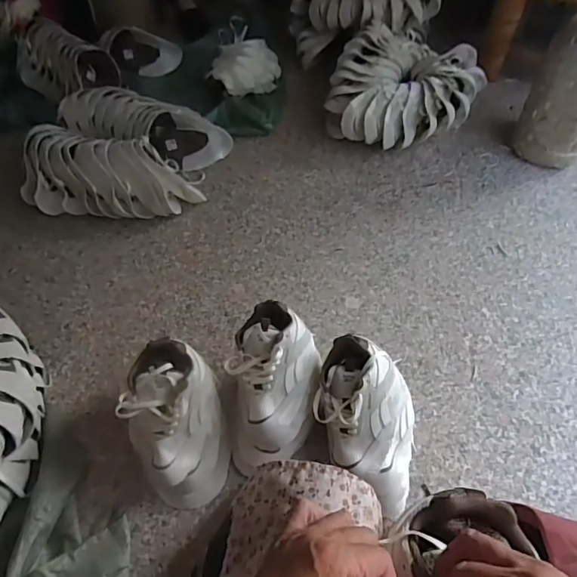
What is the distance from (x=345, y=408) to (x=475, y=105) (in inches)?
47.28

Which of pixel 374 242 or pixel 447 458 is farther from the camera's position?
pixel 374 242

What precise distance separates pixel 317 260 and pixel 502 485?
58.9 cm

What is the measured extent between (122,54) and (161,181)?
0.75 meters

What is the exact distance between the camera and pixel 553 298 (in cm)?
104.4

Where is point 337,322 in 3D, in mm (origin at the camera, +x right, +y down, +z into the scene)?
(106, 72, 1011)

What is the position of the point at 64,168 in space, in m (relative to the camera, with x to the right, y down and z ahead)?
(-0.556, -0.299, 1.167)

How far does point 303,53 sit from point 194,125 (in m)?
0.64

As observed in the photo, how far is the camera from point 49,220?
1222 millimetres

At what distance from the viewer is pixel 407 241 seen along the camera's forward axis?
3.766 feet

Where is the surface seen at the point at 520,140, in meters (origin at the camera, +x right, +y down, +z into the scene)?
(0.646, -0.413, 1.308)

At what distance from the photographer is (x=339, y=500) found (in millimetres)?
384

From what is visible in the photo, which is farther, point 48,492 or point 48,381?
point 48,381

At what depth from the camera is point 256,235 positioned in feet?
3.82

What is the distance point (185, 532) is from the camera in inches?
30.47

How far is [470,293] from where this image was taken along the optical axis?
1.05 metres

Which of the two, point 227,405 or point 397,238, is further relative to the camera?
point 397,238

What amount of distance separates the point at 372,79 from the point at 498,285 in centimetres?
71.2

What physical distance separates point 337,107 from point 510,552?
1301 mm

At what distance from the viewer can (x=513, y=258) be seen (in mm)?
1114

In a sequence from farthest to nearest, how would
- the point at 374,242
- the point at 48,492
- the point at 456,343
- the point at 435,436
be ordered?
the point at 374,242 > the point at 456,343 > the point at 435,436 > the point at 48,492

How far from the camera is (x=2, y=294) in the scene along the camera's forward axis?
106.6 cm

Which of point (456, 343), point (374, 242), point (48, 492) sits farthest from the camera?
point (374, 242)
